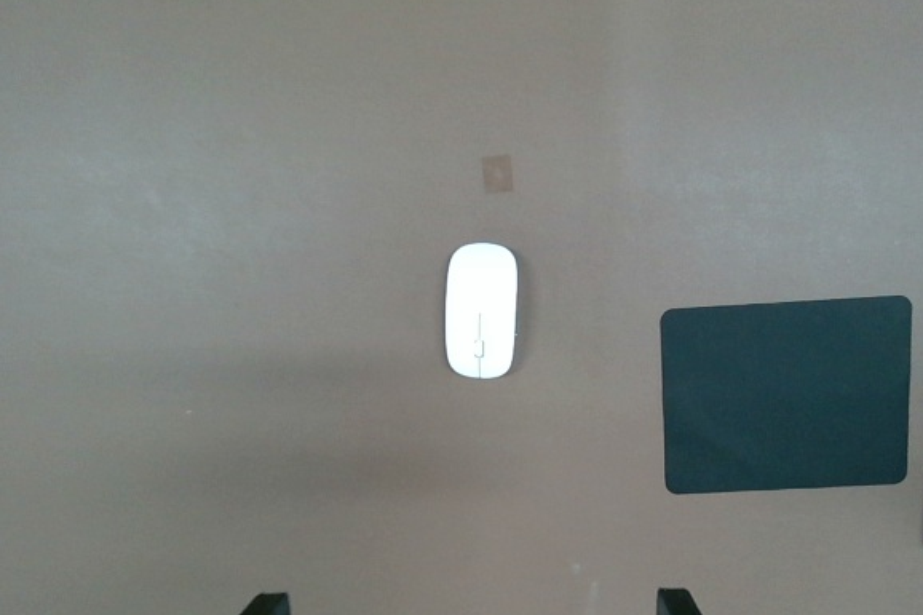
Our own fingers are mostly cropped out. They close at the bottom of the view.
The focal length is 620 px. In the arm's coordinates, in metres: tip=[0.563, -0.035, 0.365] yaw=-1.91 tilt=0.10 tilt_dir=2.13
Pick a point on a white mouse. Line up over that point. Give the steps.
White mouse: at (481, 320)
Spot straight below the gripper: (531, 367)
Gap right in the picture ≈ -0.040 m
Gap up in the picture ≈ 0.042 m
Picture right, in the arm's axes = (cos(yaw), sin(yaw)) = (cos(-1.91), sin(-1.91)) = (-0.333, -0.943)
Picture up, in the arm's axes = (-sin(yaw), cos(yaw)) = (0.943, -0.333)
Move = gap right · picture right + gap up · picture up = -0.040 · (-0.333, -0.943) + 0.042 · (0.943, -0.333) = (0.053, 0.024) m
Target = tip + move = (0.563, -0.035) + (0.053, 0.024) = (0.616, -0.011) m
Length of the move = √(0.053² + 0.024²) = 0.058 m
Lined up before moving (within 0.02 m)? 0.058 ≥ 0.02, so no
